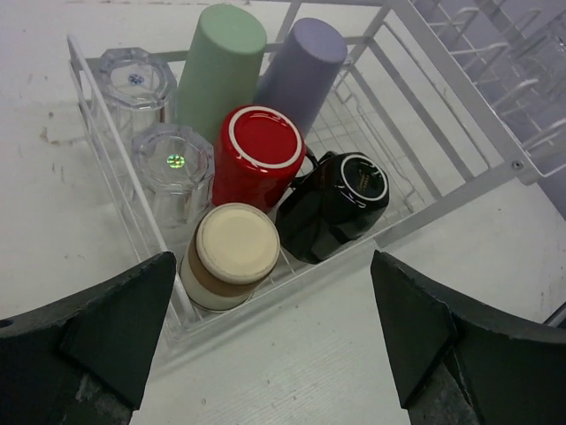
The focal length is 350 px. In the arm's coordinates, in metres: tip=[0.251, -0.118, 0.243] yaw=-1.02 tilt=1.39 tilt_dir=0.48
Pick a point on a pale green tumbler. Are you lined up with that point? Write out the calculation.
Pale green tumbler: pixel (221, 71)
Where the gripper would land if it went straight down: (196, 354)
Error right in the picture ~ -0.027 m (as if seen from straight overhead; perspective puts the point's pixel right of the landing spot)
Error up in the picture ~ 0.207 m
Picture right, in the arm's axes = (cos(yaw), sin(yaw)) = (cos(-1.02), sin(-1.02)) = (0.523, -0.852)
Picture up, in the arm's axes = (-sin(yaw), cos(yaw)) = (0.852, 0.523)
Move = error right * picture right + error up * picture up = -0.027 * (0.523, -0.852) + 0.207 * (0.852, 0.523) = (0.162, 0.131) m
Goal = tip + move = (0.251, -0.118) + (0.162, 0.131) = (0.413, 0.013) m
Distance to move = sqrt(0.162**2 + 0.131**2) = 0.208 m
Lined up (within 0.02 m)? 0.208 >= 0.02, so no
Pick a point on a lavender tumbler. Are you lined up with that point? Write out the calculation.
Lavender tumbler: pixel (295, 84)
Where the gripper would land if it went straight down: (196, 354)
Error right in the picture ~ 0.049 m
Error up in the picture ~ 0.240 m
Picture right, in the arm's axes = (cos(yaw), sin(yaw)) = (cos(-1.02), sin(-1.02)) = (0.523, -0.852)
Picture up, in the arm's axes = (-sin(yaw), cos(yaw)) = (0.852, 0.523)
Move = error right * picture right + error up * picture up = 0.049 * (0.523, -0.852) + 0.240 * (0.852, 0.523) = (0.230, 0.084) m
Goal = tip + move = (0.251, -0.118) + (0.230, 0.084) = (0.481, -0.034) m
Distance to move = sqrt(0.230**2 + 0.084**2) = 0.245 m
Lined up (within 0.02 m)? 0.245 >= 0.02, so no
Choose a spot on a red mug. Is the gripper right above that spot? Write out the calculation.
Red mug: pixel (260, 150)
Where the gripper would land if it went straight down: (196, 354)
Error right in the picture ~ 0.018 m
Error up in the picture ~ 0.150 m
Picture right, in the arm's axes = (cos(yaw), sin(yaw)) = (cos(-1.02), sin(-1.02)) = (0.523, -0.852)
Picture up, in the arm's axes = (-sin(yaw), cos(yaw)) = (0.852, 0.523)
Move = error right * picture right + error up * picture up = 0.018 * (0.523, -0.852) + 0.150 * (0.852, 0.523) = (0.137, 0.063) m
Goal = tip + move = (0.251, -0.118) + (0.137, 0.063) = (0.388, -0.055) m
Distance to move = sqrt(0.137**2 + 0.063**2) = 0.151 m
Lined up (within 0.02 m)? 0.151 >= 0.02, so no
